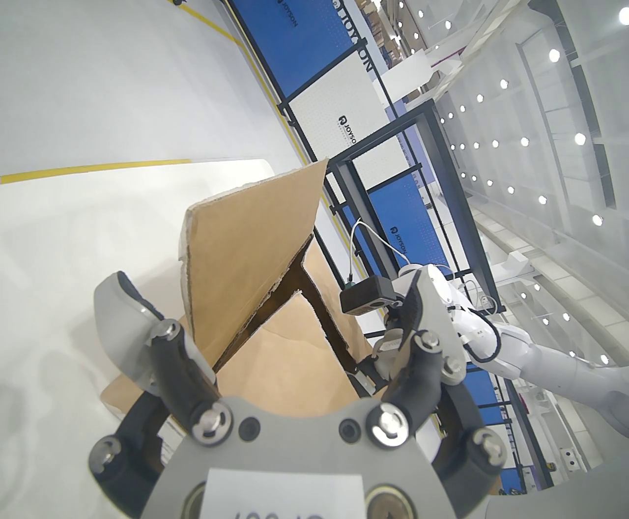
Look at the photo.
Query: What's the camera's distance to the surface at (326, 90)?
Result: 101.5 in
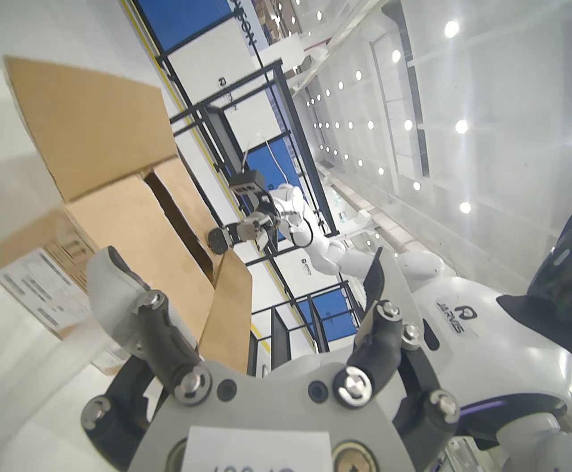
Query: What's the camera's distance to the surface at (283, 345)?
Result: 66.4 in
